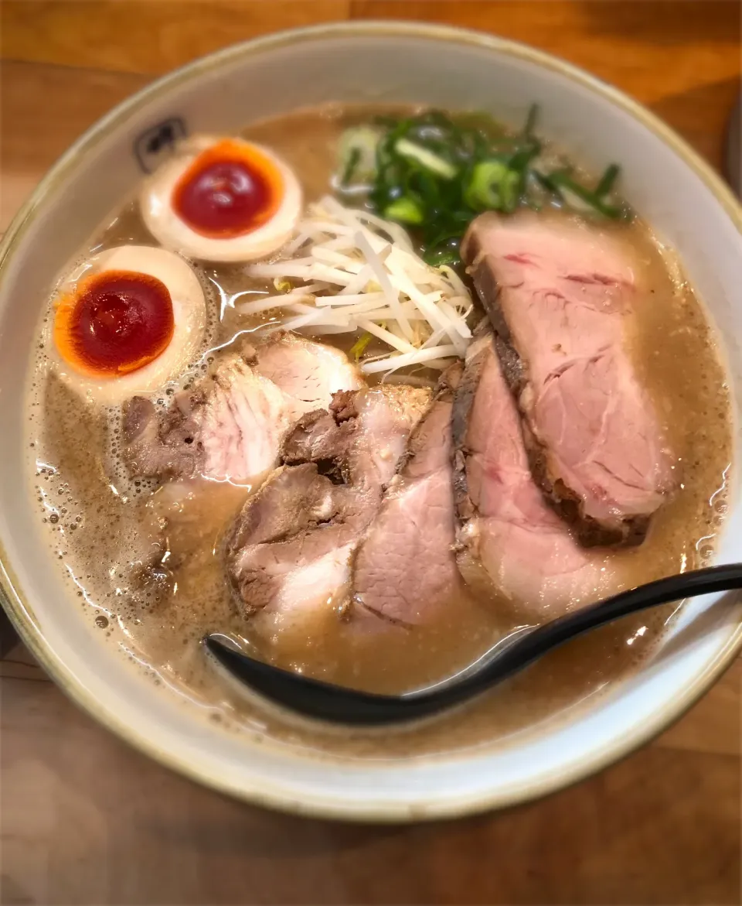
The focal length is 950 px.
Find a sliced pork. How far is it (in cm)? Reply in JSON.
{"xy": [573, 368], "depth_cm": 24.4}
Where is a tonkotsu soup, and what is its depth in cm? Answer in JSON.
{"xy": [375, 416], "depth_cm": 24.5}
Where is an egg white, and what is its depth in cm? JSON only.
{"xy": [208, 244], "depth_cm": 27.0}
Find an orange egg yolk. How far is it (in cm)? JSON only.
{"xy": [114, 323], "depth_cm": 25.8}
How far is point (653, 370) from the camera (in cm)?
26.2
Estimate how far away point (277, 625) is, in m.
0.23
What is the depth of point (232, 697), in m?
0.23
